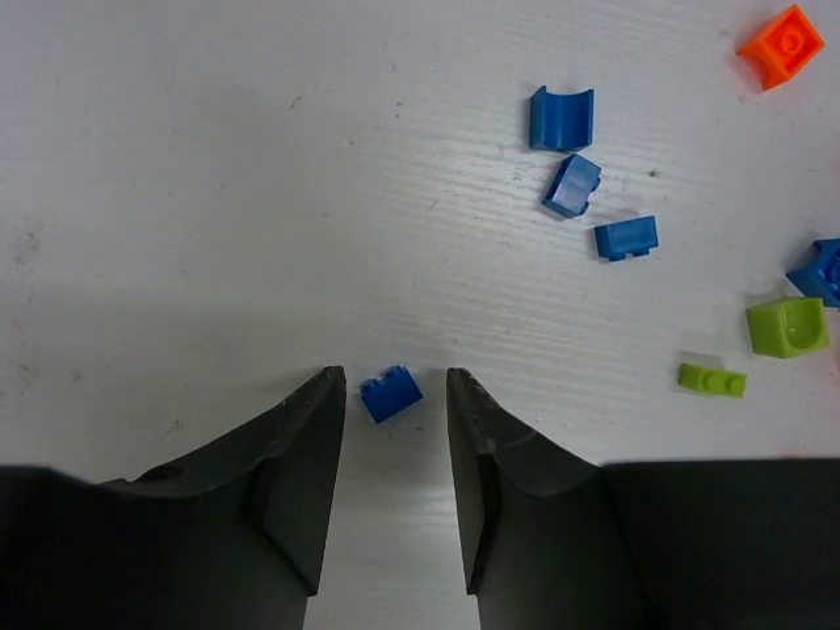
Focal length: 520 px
Q: If you were aiming the camera, would you swing it right or left to put the flat yellow-green plate at (712,381) dead centre?
A: Right.
Q: Which direction, left or right, must x grow across the image so that the small blue plastic brick at (391,394) gets a smaller x than the yellow-green plastic cube at (788,326)?
A: Right.
Q: If the camera pans left, does the yellow-green plastic cube at (788,326) leave the frame later or earlier than whatever is at the centre right now?
A: Earlier.
